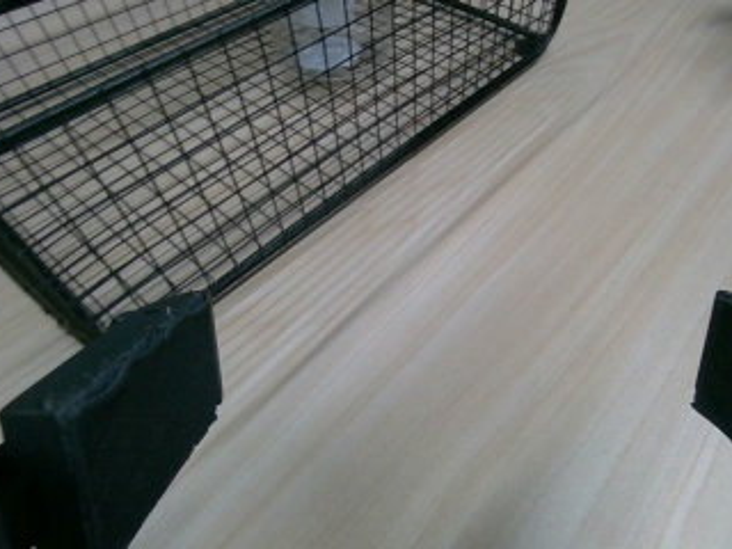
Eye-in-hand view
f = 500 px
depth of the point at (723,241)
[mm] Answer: 225 mm.
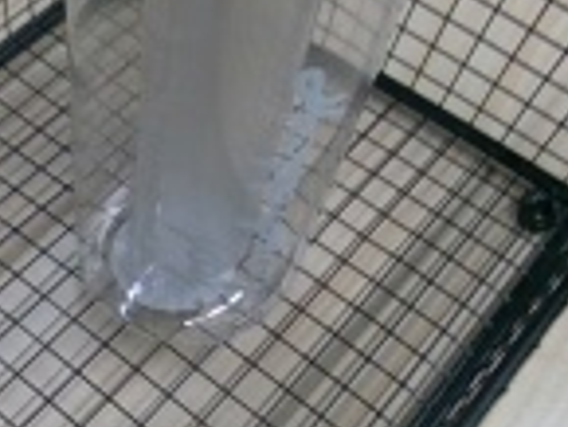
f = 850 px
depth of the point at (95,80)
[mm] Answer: 185 mm.
